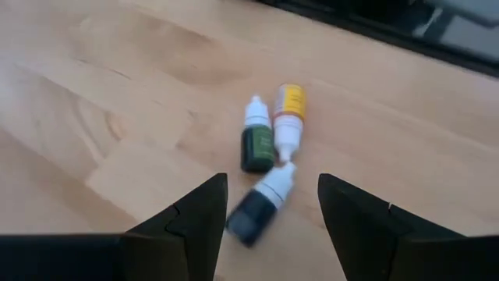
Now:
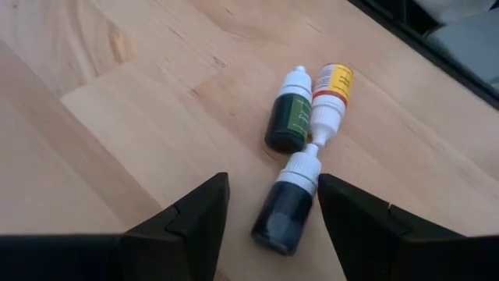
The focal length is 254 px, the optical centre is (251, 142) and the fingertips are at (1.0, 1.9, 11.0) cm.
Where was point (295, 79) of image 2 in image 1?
[253, 110]
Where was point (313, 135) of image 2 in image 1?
[279, 153]
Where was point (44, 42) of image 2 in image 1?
[63, 143]
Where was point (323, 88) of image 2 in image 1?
[280, 110]
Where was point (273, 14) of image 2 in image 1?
[231, 54]
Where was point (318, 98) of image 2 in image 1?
[276, 121]
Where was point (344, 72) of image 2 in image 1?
[294, 90]
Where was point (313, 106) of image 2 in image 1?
[274, 128]
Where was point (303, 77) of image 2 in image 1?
[259, 107]
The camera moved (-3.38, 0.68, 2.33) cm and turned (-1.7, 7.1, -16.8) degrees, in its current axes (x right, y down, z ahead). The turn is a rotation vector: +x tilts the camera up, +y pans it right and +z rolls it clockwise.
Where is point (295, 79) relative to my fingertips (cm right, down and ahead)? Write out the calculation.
In image 1: (253, 110)
Lens distortion: small
Corrected for the turn = (253, 110) rotated by (1.7, -7.1, 16.8) degrees = (232, 100)
Disparity in x = 232 - 295 = -63 px
Pixels from centre = 232 - 251 = -19 px
Depth = (focal length * move right - pixels from centre * move ahead) / disparity = (254 * (-3.38) - (-19) * 2.33) / (-63) = (-858.52 - (-44.27)) / (-63) = -814.25 / (-63) = 12.9 cm
Right of the camera = (x - centre x) * depth / focal length = (295 - 251) * 12.9 / 254 = 2.2 cm
Down from the camera = (y - centre y) * depth / focal length = (79 - 142) * 12.9 / 254 = -3.2 cm
From the fingertips = (right, down, depth) - fingertips = (2.2, -3.2, 12.9) - (1.0, 1.9, 11.0) = (1.2, -5.1, 1.9) cm
Would the fingertips close on that exact spot? no
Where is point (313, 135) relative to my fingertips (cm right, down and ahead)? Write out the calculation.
In image 1: (279, 153)
Lens distortion: small
Corrected for the turn = (279, 153) rotated by (1.7, -7.1, 16.8) degrees = (245, 149)
Disparity in x = 245 - 313 = -68 px
Pixels from centre = 245 - 251 = -6 px
Depth = (focal length * move right - pixels from centre * move ahead) / disparity = (254 * (-3.38) - (-6) * 2.33) / (-68) = (-858.52 - (-13.98)) / (-68) = -844.54 / (-68) = 12.4 cm
Right of the camera = (x - centre x) * depth / focal length = (313 - 251) * 12.4 / 254 = 3.0 cm
Down from the camera = (y - centre y) * depth / focal length = (135 - 142) * 12.4 / 254 = -0.3 cm
From the fingertips = (right, down, depth) - fingertips = (3.0, -0.3, 12.4) - (1.0, 1.9, 11.0) = (2.0, -2.2, 1.4) cm
Would the fingertips close on that exact spot? no
